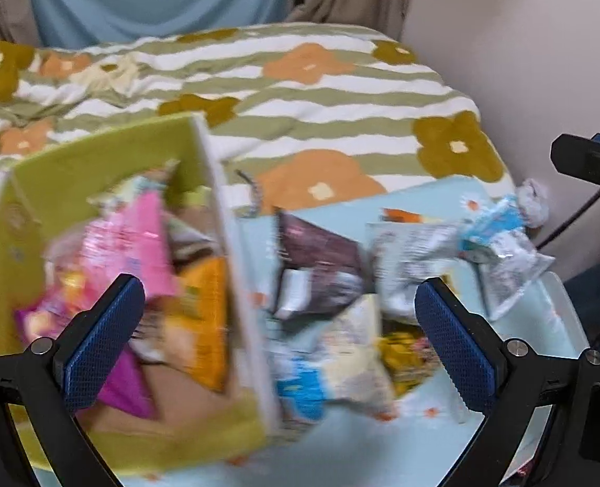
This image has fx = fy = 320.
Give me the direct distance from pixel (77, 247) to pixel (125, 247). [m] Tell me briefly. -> Best guess: 0.10 metres.
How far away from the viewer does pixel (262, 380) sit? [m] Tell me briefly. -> Roughly 0.18 metres.
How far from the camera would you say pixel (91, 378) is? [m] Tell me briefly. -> Roughly 0.07 metres.
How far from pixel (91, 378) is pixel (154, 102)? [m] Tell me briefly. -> Somewhere around 0.87 metres.
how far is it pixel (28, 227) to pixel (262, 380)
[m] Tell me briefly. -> ~0.31 metres
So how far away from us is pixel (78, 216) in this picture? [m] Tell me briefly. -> 0.32 metres.
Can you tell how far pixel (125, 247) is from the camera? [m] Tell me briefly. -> Its depth is about 0.22 metres.
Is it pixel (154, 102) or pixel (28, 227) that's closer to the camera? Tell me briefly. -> It looks like pixel (28, 227) is nearer.
